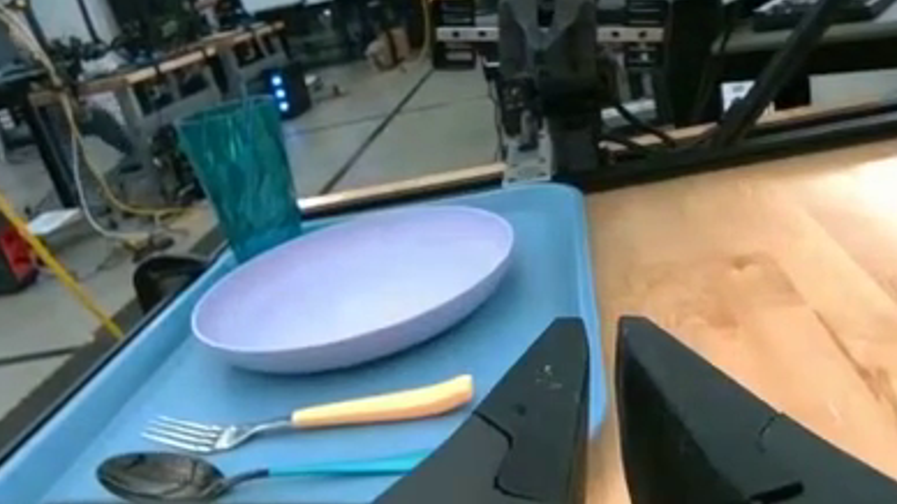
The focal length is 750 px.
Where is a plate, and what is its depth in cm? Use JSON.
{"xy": [366, 285], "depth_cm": 62.5}
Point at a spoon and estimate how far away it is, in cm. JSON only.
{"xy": [144, 477], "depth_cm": 39.6}
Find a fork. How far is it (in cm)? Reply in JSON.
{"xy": [206, 438], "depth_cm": 46.2}
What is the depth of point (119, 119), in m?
4.203
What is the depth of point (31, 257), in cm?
364.2
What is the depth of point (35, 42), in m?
3.802
